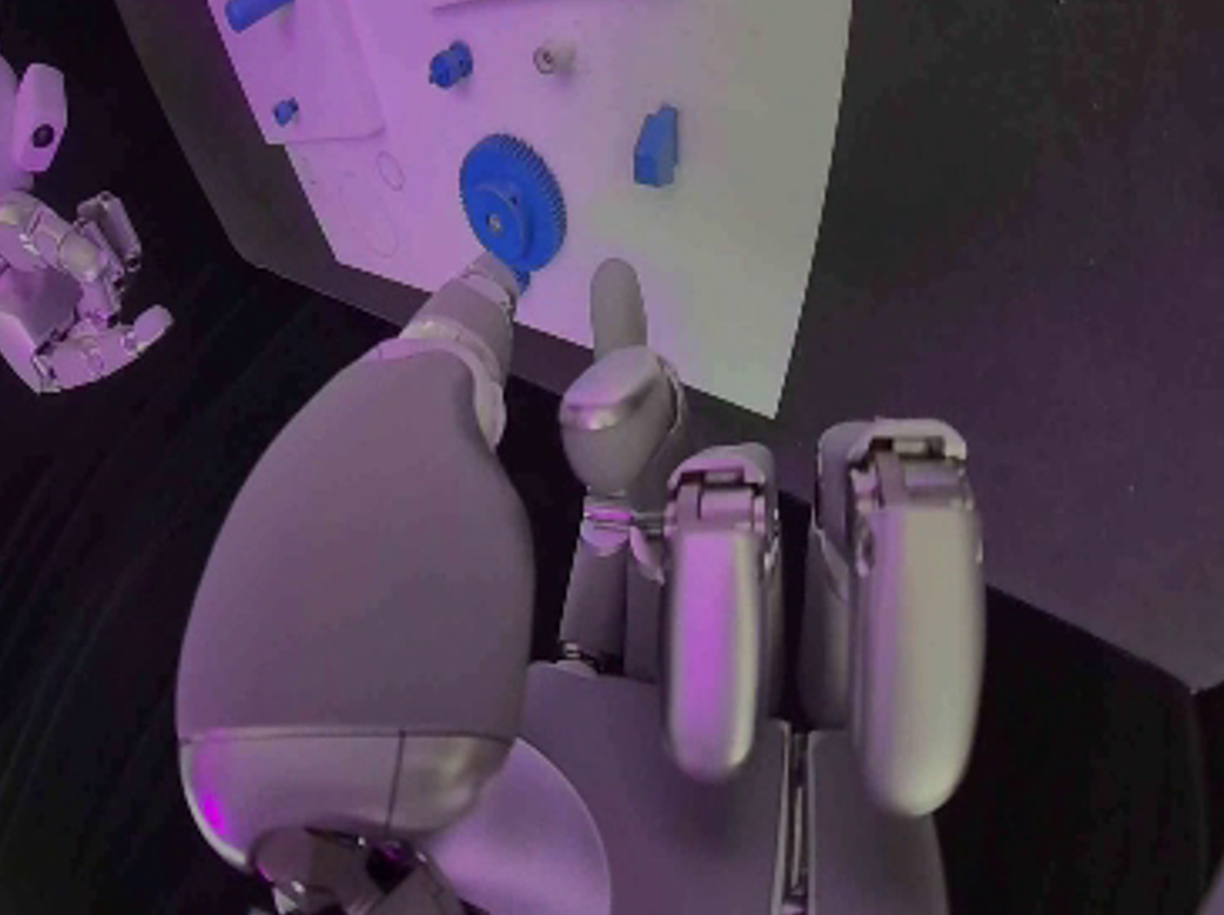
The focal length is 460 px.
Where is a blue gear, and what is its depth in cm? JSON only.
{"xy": [514, 206], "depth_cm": 21.0}
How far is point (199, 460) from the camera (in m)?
0.813
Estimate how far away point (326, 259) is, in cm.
42.1
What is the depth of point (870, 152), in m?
0.123
